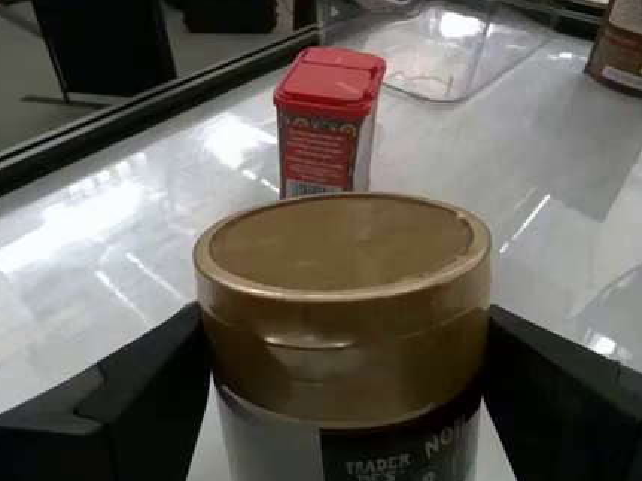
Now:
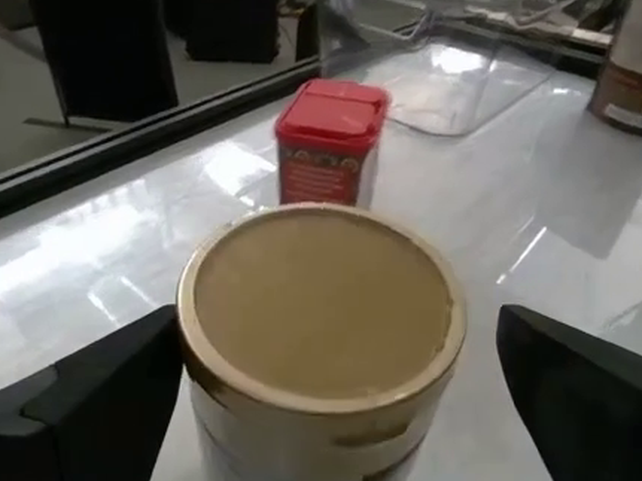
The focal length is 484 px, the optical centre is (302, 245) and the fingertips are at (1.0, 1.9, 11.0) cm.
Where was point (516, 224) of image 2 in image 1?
[516, 190]
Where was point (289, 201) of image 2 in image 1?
[290, 170]
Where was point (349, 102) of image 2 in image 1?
[345, 68]
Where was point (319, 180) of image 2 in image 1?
[318, 146]
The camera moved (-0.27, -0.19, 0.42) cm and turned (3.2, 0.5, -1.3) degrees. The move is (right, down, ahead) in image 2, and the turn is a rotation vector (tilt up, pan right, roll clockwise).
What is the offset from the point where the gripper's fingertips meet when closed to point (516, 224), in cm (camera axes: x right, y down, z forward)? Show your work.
Same point in image 1: (516, 190)
Lens distortion: small
Without the rotation = (516, 190) rotated by (-3.2, -0.5, 1.3) degrees = (511, 222)
Disparity in x = 511 - 516 = -5 px, too small to triangulate
Depth by eye ≈ 31.0 cm
Right of the camera = (x - centre x) · depth / focal length = (516 - 302) · 31.0 / 484 = 13.7 cm
Down from the camera = (y - centre y) · depth / focal length = (224 - 245) · 31.0 / 484 = -1.3 cm
From the fingertips = (right, down, depth) - fingertips = (13.7, -1.3, 31.0) - (1.0, 1.9, 11.0) = (12.7, -3.2, 20.0) cm
Would the fingertips close on that exact spot? no
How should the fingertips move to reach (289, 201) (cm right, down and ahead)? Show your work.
Same point in image 1: (290, 170)
Lens distortion: small
Without the rotation = (290, 170) rotated by (-3.2, -0.5, 1.3) degrees = (287, 197)
Disparity in y = 197 - 201 = -4 px, too small to triangulate
Depth by eye ≈ 24.1 cm
Right of the camera = (x - centre x) · depth / focal length = (289 - 302) · 24.1 / 484 = -0.6 cm
Down from the camera = (y - centre y) · depth / focal length = (201 - 245) · 24.1 / 484 = -2.2 cm
From the fingertips = (right, down, depth) - fingertips = (-0.6, -2.2, 24.1) - (1.0, 1.9, 11.0) = (-1.6, -4.1, 13.1) cm
Would the fingertips close on that exact spot? no
